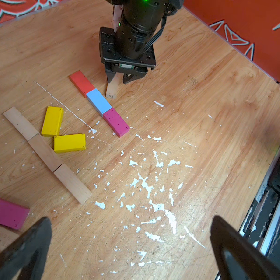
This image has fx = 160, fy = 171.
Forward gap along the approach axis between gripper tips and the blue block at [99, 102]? About 28.4 cm along the axis.
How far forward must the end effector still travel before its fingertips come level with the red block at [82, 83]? Approx. 31.3 cm.
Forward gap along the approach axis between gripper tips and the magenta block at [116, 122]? The magenta block at [116, 122]: 25.3 cm.
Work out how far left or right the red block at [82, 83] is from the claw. 11.3 cm to the left, roughly.
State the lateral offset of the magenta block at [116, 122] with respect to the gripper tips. Maybe 3.1 cm to the left.
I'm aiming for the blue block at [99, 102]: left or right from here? I'd say left.
